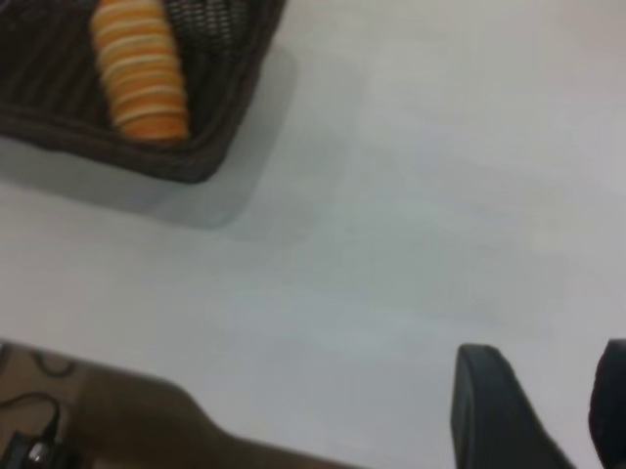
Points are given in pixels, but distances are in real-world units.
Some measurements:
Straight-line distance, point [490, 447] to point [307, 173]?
roughly 16.3 in
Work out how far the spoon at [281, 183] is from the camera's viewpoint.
I'd need a view that shows the spoon, and this one doesn't.
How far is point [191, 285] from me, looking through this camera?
Roughly 17.7 in from the viewpoint.
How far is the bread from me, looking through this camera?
It's 18.3 in away.
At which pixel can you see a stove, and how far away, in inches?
I can't see the stove here.
